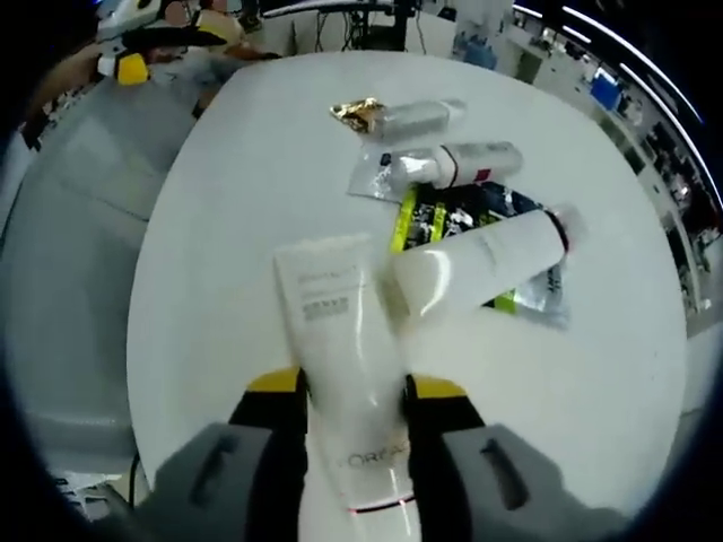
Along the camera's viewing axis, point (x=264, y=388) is 9 centimetres out.
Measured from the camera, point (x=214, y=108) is 24 centimetres away.
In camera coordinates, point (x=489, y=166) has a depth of 15 centimetres.
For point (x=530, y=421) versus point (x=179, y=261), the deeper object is point (x=179, y=261).
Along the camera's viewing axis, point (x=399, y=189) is 17 centimetres out.
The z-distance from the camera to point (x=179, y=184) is 18 centimetres.
